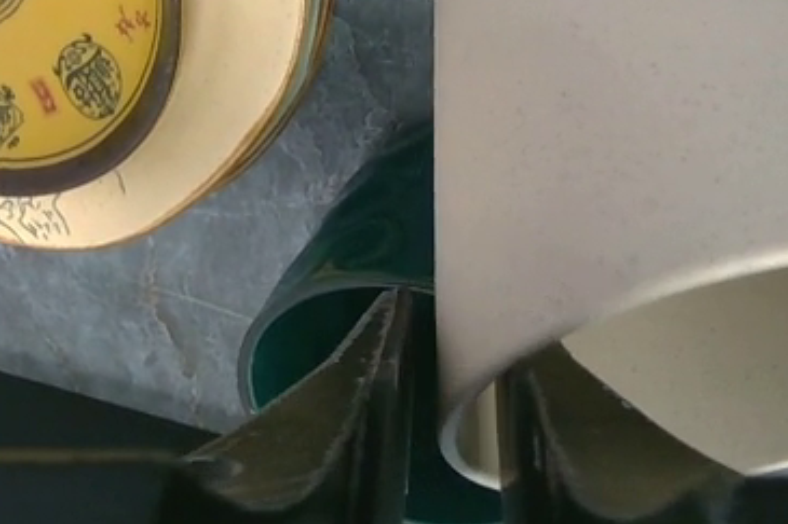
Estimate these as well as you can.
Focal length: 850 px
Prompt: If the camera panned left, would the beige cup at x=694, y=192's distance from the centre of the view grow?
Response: yes

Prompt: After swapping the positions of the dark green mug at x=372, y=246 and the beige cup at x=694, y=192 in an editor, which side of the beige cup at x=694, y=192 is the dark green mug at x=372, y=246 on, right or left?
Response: right

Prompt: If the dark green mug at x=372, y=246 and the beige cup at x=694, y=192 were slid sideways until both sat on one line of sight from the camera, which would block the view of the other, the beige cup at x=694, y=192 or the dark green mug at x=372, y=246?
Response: the beige cup

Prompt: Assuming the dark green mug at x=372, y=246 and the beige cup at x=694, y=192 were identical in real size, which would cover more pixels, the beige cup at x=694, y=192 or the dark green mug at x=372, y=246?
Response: the beige cup

